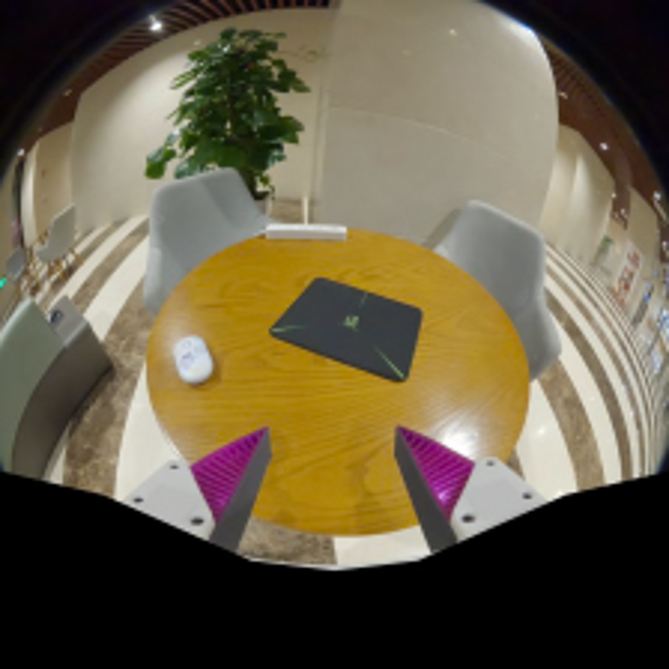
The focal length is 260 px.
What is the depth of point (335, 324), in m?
0.47
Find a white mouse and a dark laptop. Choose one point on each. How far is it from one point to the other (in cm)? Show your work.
White mouse: at (192, 359), depth: about 35.9 cm
Dark laptop: at (362, 321), depth: about 48.7 cm
Gap in the image plane: about 27.8 cm
Depth gap = 48.7 - 35.9 = 12.8 cm
Straight-line distance = sqrt(gap in the image plane^2 + depth gap^2) = sqrt(27.8^2 + 12.8^2) = 30.6 cm
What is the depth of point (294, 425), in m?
0.33
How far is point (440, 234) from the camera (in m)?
1.23
